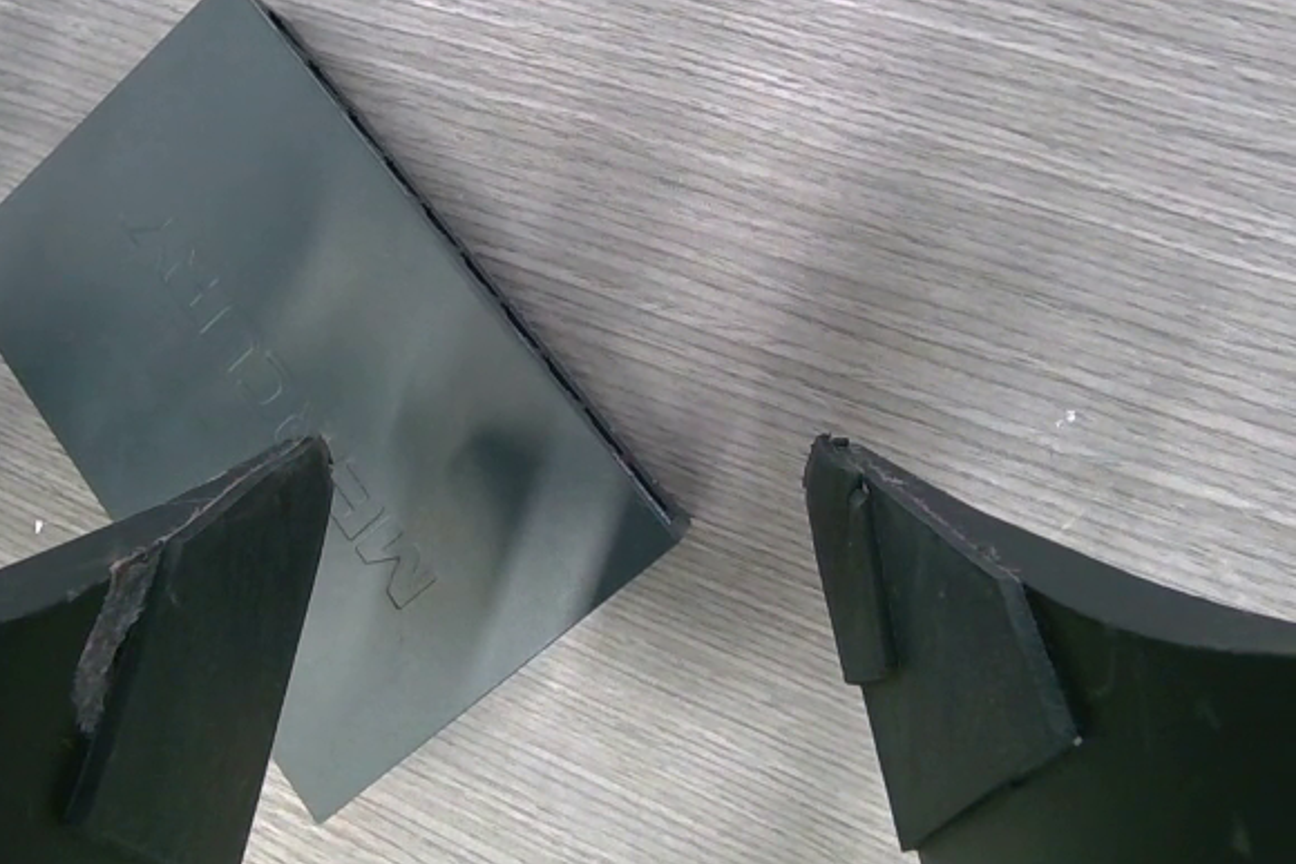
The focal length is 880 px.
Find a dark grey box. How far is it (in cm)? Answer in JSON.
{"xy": [215, 280], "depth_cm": 19.1}
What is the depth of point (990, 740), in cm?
8.5
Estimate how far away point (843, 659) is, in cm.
13.2
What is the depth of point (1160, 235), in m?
0.173
